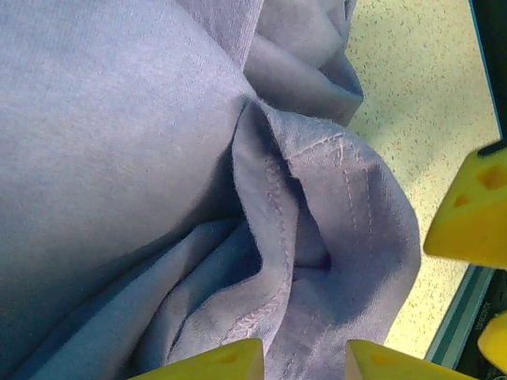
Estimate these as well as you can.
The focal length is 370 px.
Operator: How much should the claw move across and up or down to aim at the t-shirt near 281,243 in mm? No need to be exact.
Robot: left by 8 mm / up by 14 mm
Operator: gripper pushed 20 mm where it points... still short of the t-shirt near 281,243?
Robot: yes
